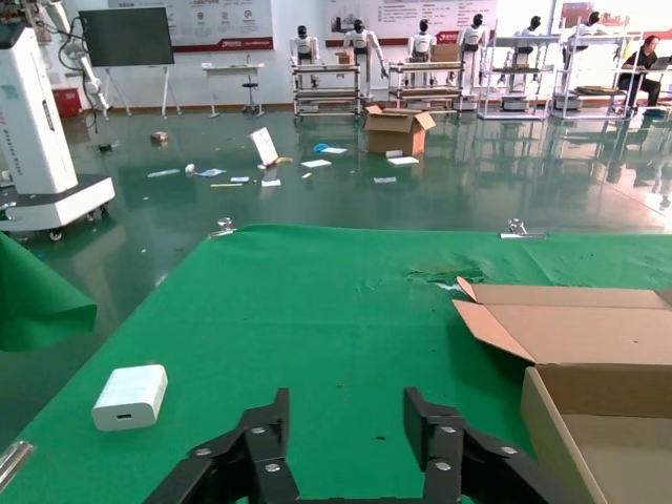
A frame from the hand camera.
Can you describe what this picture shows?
A robot gripper reaches over a table covered in green cloth, with a white charger-like block and an open cardboard box on it, in a large room with humanoid robots along the back and litter on the floor.
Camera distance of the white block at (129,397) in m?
0.40m.
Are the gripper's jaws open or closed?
The gripper is open.
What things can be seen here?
A black gripper, a green cloth, a white block, cardboard boxes, metal clips, humanoid robots, metal racks, a dark screen, wall posters, scattered litter and a seated person.
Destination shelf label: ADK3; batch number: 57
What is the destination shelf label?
ADK3
